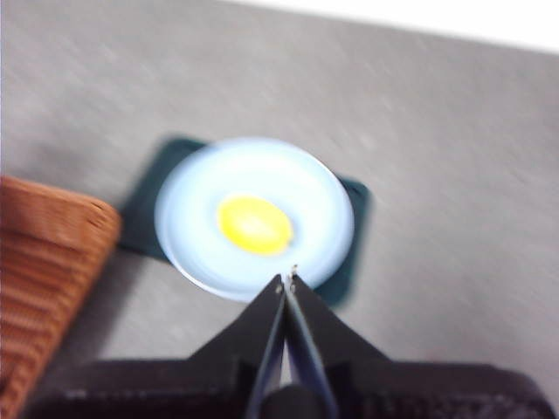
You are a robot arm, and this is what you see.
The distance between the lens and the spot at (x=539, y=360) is thirty-six centimetres.
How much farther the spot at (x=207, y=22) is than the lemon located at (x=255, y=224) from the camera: thirty centimetres.
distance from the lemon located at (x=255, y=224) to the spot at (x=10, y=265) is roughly twenty-five centimetres
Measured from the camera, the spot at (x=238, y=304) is thirty-nine centimetres away.
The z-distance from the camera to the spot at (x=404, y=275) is forty-one centimetres.
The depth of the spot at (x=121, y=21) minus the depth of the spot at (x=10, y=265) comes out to twenty-seven centimetres.
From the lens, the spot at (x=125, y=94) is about fifty-six centimetres away.
